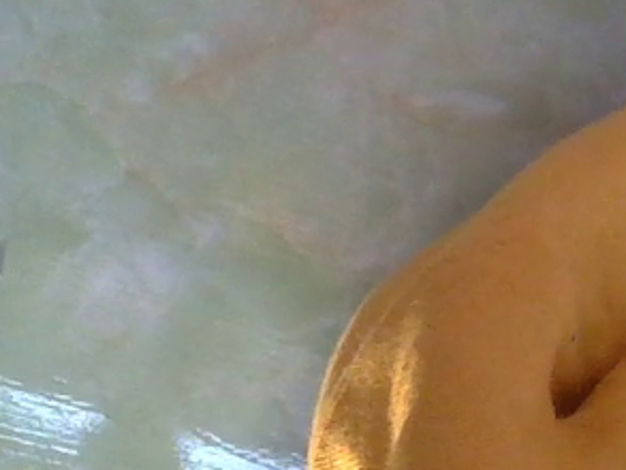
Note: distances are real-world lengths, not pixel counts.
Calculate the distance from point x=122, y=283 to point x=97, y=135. 4.3 centimeters.
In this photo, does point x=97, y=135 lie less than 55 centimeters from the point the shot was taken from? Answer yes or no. Yes.
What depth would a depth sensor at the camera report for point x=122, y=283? 25.3 centimeters.
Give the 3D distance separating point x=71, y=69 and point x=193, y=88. 3.3 centimeters.
